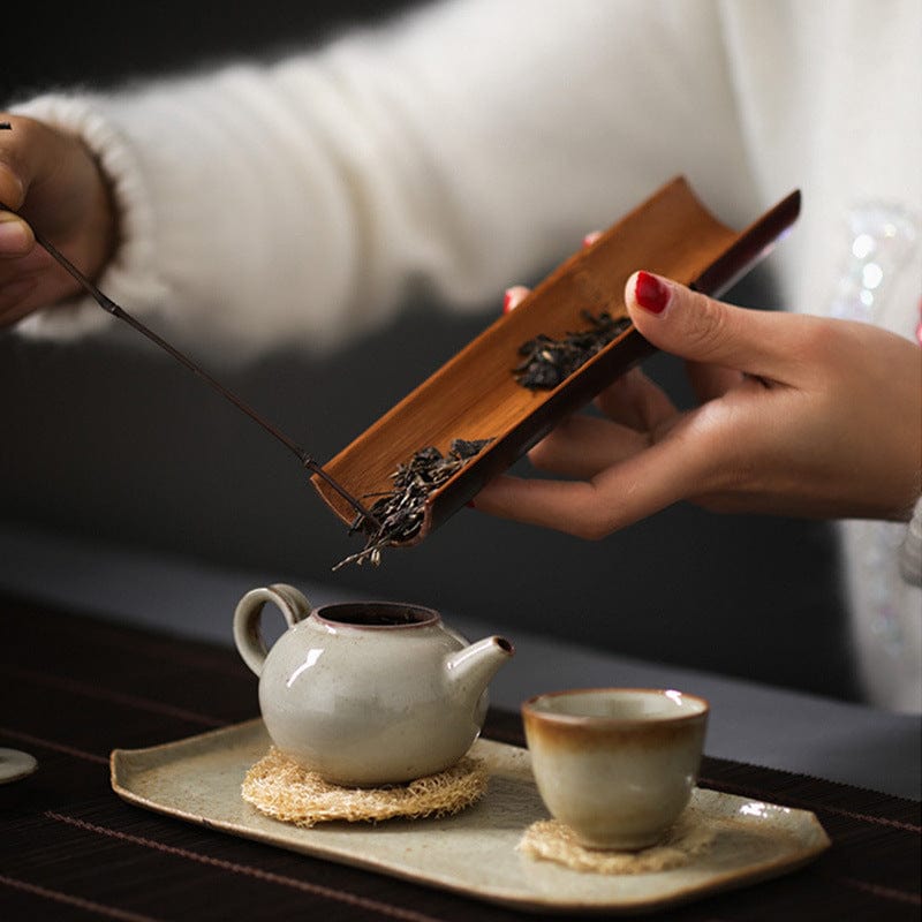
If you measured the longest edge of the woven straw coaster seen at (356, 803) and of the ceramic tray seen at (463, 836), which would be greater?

ceramic tray

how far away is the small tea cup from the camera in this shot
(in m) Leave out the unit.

0.711

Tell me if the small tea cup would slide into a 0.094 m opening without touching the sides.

Yes

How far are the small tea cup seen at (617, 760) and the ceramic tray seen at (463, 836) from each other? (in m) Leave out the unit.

0.083

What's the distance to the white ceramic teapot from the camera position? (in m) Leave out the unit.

0.776

